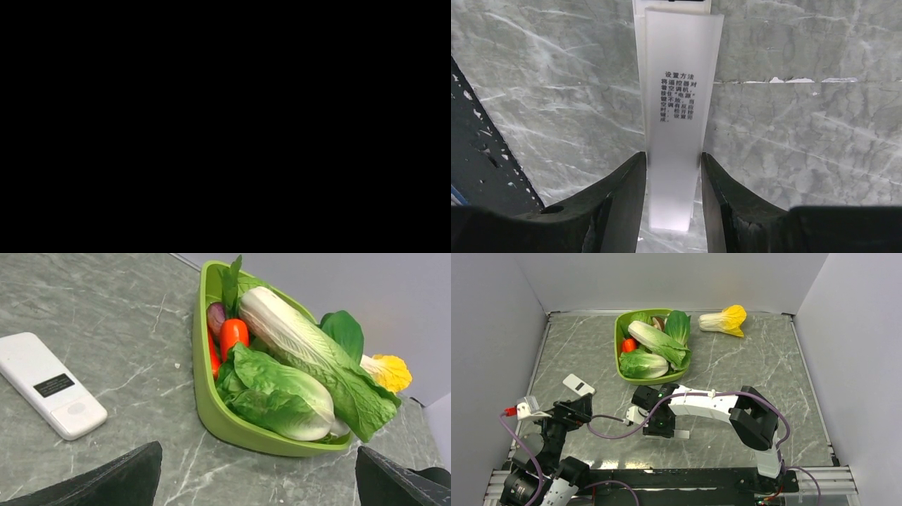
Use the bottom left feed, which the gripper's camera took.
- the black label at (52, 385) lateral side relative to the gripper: left
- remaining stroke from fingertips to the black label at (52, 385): 0.167 metres
